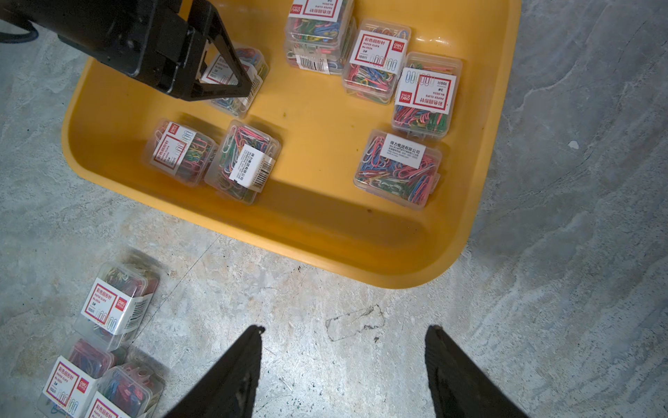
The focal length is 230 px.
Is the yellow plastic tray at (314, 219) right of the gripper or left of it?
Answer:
Left.
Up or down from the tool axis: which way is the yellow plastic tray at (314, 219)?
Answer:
Down.
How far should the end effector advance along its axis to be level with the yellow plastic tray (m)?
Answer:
0.146 m.
